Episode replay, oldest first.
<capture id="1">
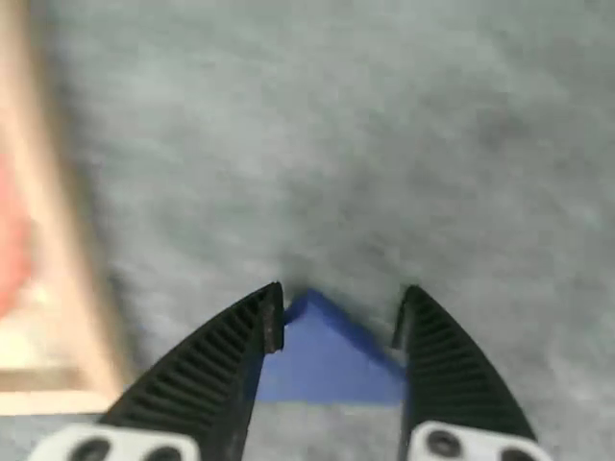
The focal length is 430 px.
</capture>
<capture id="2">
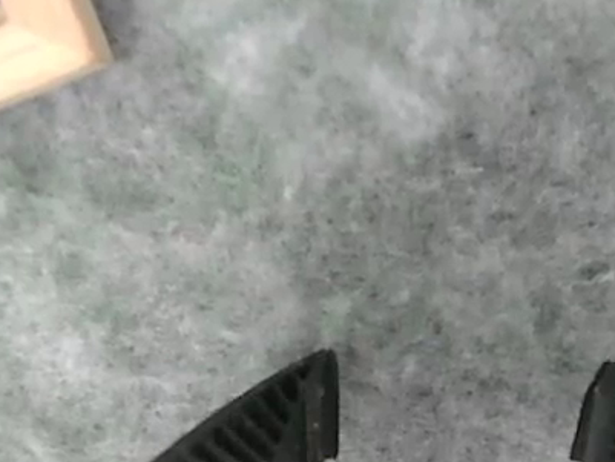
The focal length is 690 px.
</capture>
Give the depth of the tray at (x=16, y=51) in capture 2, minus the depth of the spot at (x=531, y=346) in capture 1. -2.2 cm
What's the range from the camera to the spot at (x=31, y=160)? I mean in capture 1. 9.7 cm
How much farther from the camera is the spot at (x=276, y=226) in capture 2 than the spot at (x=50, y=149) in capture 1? 2.1 cm
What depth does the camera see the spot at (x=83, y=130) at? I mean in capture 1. 10.3 cm
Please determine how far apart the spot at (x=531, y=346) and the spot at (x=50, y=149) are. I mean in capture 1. 13.7 cm
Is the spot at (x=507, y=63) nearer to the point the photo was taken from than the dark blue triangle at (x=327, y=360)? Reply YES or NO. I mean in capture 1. YES
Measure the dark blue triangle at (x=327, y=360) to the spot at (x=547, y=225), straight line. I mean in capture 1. 6.9 cm
